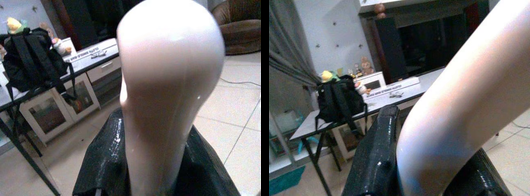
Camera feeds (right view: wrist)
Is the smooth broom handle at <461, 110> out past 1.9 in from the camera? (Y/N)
Y
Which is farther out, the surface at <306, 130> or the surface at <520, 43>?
the surface at <306, 130>
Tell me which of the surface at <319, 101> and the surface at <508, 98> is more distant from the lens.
the surface at <319, 101>
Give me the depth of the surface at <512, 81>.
2 in
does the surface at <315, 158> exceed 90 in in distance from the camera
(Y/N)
N
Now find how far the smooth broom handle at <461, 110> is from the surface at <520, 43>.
1 in
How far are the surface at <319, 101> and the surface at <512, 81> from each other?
43 in
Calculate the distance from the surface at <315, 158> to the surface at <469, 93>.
50 in
